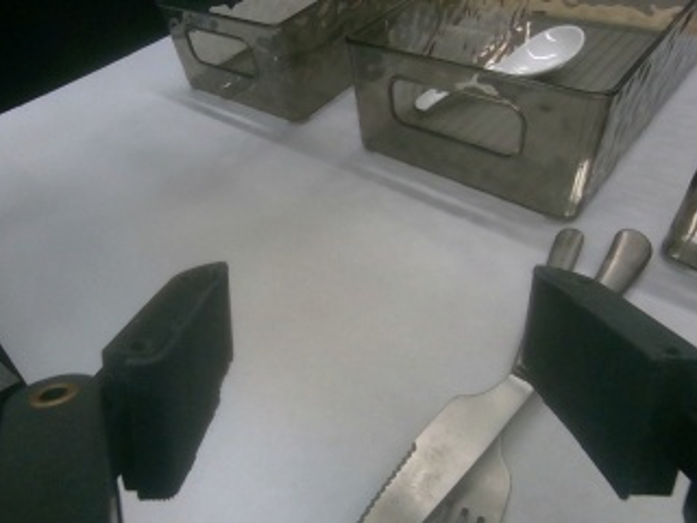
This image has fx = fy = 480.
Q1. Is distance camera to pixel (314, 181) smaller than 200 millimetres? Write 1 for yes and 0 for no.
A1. 0

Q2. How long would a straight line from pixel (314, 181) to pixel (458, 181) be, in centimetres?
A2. About 9.3 centimetres

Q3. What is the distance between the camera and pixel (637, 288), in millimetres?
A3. About 226 millimetres

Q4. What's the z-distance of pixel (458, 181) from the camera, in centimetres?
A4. About 29.1 centimetres

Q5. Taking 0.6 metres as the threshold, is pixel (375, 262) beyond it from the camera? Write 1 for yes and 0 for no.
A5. 0

